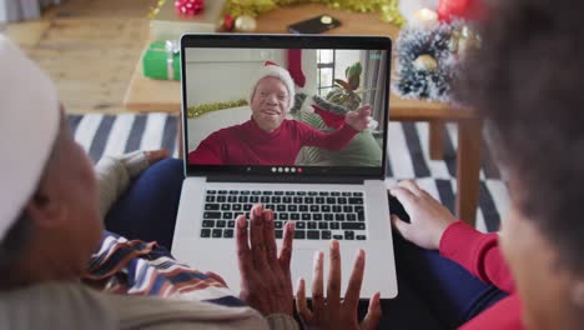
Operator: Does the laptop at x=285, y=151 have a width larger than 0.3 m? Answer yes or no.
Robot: Yes
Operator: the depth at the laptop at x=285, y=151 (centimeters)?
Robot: 194.5 cm
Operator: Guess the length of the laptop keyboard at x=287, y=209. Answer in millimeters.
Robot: 267 mm
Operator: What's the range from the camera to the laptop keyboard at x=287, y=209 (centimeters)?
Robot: 191.7 cm
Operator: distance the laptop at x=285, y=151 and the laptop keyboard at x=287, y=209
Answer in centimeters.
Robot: 10.1 cm
